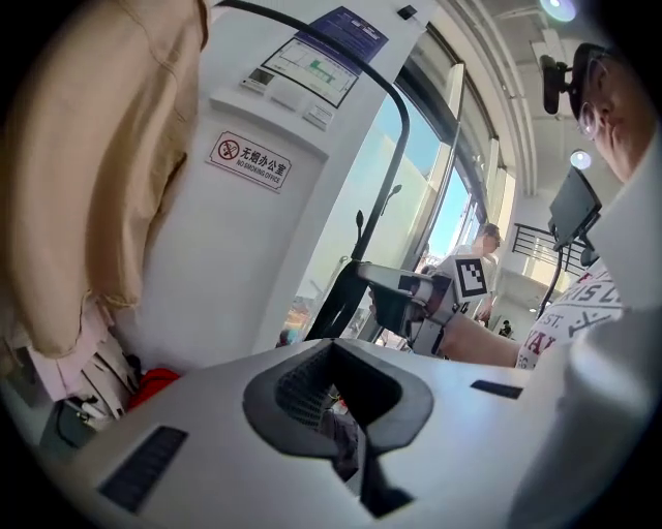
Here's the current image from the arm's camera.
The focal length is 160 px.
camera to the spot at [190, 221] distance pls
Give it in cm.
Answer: 37.4 cm or so.
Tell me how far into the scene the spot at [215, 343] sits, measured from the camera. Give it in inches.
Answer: 20.3 in.
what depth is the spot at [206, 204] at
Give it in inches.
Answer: 15.1 in from the camera.
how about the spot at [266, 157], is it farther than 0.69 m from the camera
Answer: no
